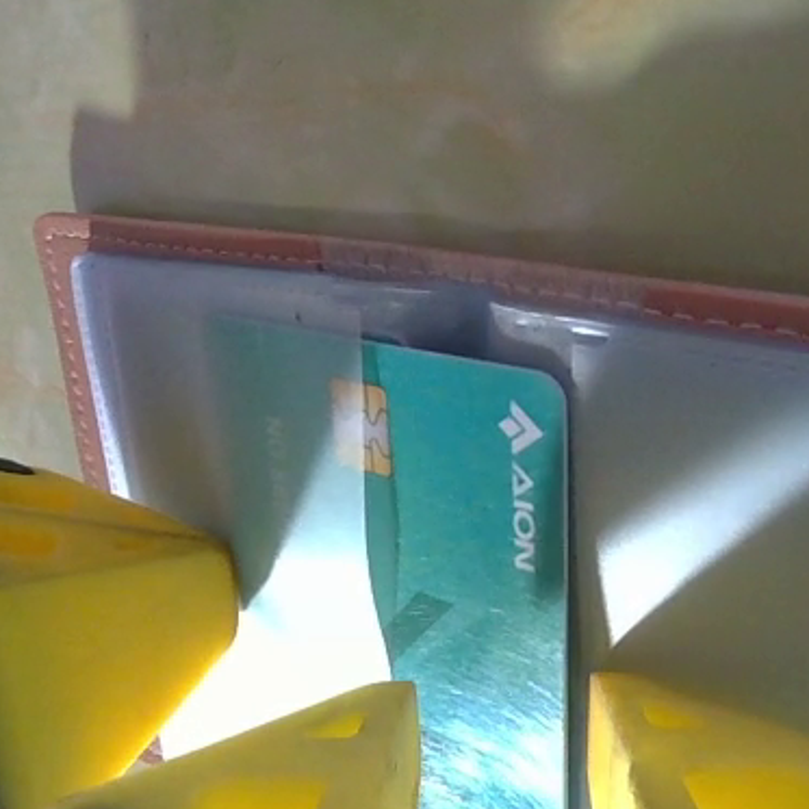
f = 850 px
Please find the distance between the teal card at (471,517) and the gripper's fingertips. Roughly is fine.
22 millimetres
